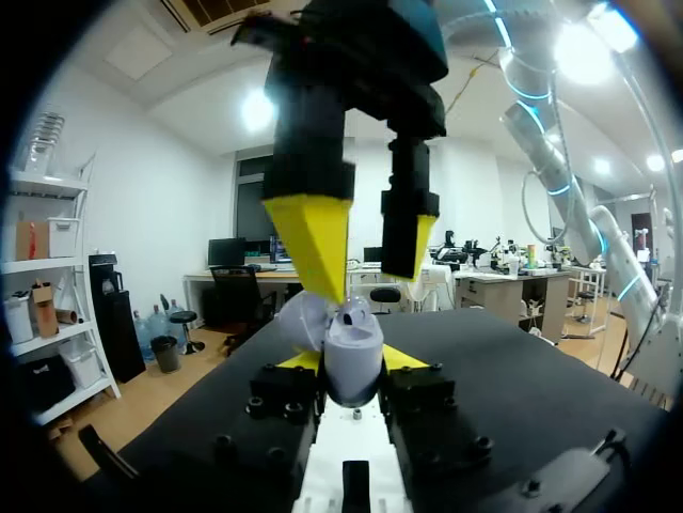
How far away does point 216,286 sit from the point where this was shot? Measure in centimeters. 172.0
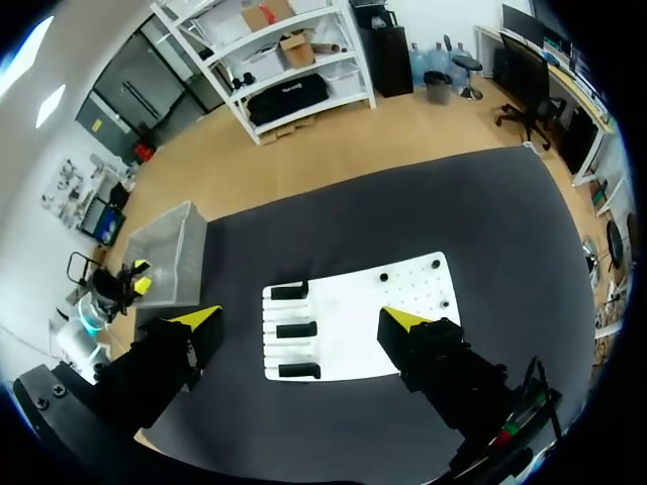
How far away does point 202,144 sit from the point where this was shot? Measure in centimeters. 242.5
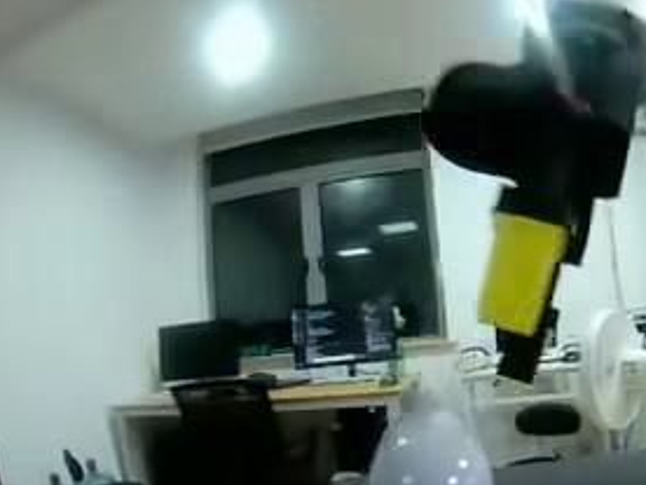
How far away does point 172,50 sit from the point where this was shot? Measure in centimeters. 241.4
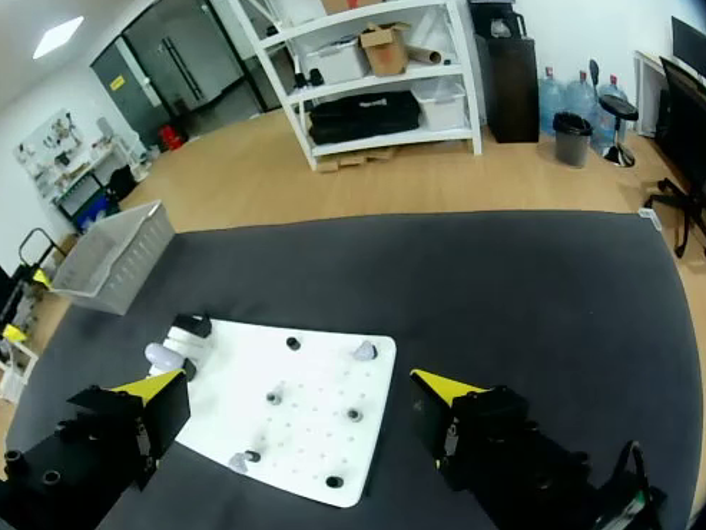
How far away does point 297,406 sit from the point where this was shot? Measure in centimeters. 25.6
